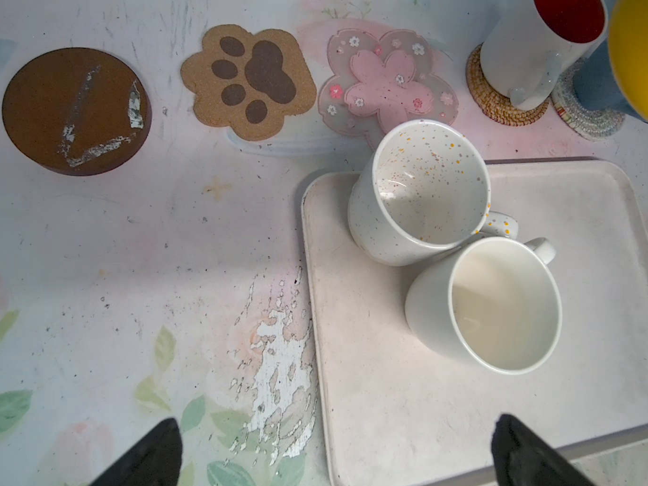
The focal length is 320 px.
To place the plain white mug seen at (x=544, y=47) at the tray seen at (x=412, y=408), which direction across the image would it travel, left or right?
Left.
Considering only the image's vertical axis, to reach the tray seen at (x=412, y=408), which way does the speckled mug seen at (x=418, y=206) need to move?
Down.
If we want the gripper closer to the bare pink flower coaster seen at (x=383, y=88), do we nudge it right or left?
Right.
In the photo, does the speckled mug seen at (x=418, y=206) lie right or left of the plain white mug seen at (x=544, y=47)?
Left.
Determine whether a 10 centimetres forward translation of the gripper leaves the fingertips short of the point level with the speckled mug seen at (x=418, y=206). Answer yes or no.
Yes.
